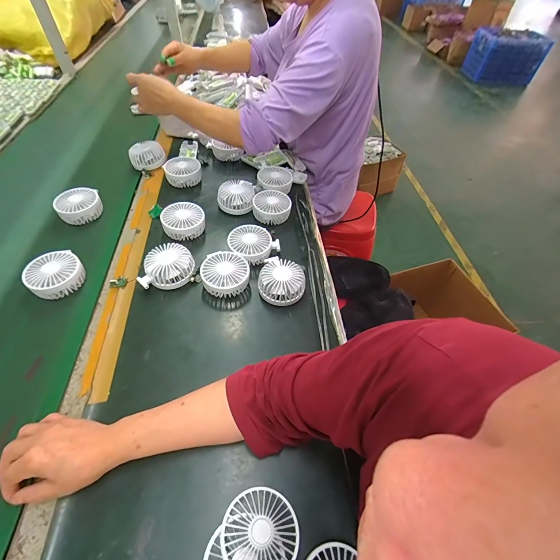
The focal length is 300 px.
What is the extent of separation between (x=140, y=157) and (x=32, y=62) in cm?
92.0

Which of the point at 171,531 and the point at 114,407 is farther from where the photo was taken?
the point at 114,407

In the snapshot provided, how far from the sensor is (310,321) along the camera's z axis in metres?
0.535

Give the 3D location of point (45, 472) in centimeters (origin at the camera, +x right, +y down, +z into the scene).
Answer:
(-26.2, 21.5, 33.1)

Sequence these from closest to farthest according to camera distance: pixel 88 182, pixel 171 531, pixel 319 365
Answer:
pixel 319 365 → pixel 171 531 → pixel 88 182

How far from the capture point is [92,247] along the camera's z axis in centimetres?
64.2

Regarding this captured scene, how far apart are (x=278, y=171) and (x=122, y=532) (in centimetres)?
72.3

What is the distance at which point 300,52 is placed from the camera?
25.05 inches

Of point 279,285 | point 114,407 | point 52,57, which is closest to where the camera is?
point 114,407

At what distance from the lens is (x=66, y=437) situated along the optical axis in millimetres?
354

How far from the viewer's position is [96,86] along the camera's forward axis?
1.155m

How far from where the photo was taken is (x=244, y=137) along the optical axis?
63.1 cm

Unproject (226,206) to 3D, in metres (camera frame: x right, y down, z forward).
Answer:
(-0.124, -0.170, 0.690)

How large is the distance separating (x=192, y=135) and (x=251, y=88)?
1.001 ft

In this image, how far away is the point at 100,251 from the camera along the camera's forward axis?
2.100 feet

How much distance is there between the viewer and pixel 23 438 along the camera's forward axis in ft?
1.184

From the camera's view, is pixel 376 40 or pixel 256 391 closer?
pixel 256 391

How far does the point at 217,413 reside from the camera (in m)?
0.380

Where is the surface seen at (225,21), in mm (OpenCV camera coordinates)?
(-309, -1448, 1661)

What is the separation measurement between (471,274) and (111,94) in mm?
1850

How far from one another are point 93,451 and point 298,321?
336 millimetres

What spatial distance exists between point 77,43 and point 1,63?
319 mm
